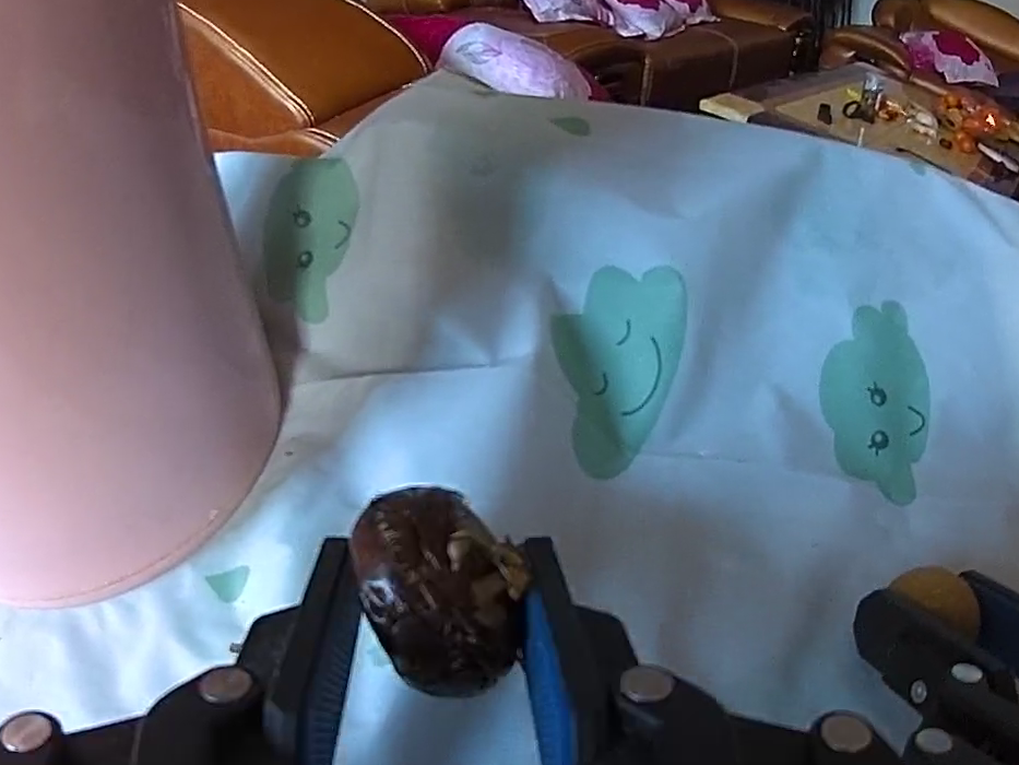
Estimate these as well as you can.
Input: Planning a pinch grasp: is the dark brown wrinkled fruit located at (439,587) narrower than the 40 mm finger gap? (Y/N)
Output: Y
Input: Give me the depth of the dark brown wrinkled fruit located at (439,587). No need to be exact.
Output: 10 cm
